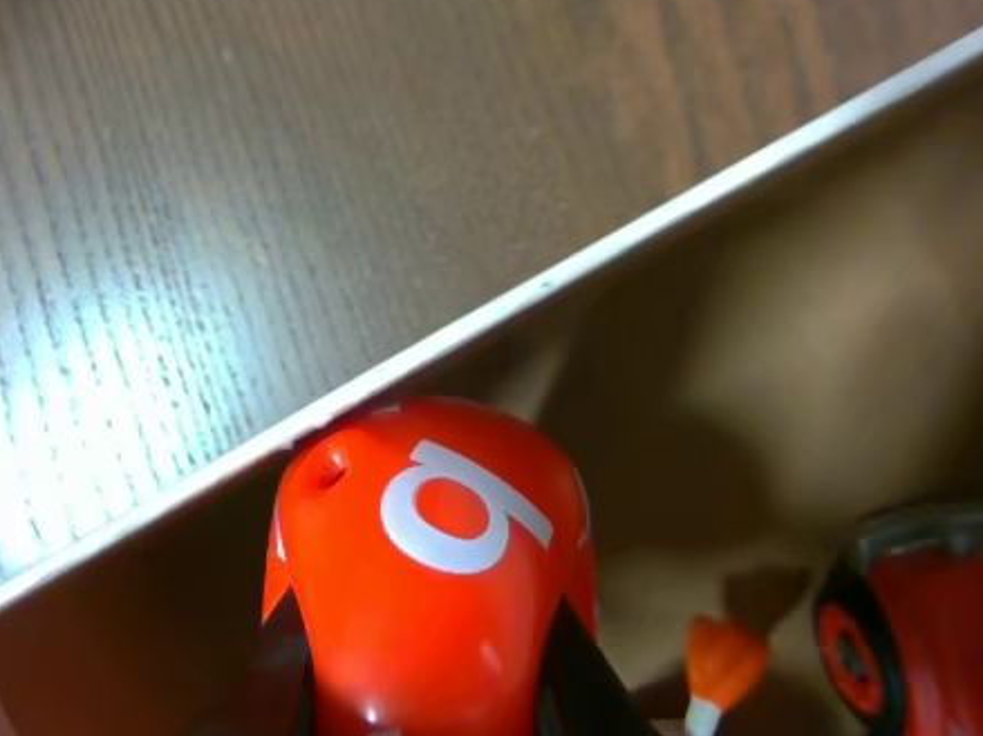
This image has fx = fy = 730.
How long is a straight line from the fingertips to the red toy car at <979, 596>?
11 cm in a straight line.

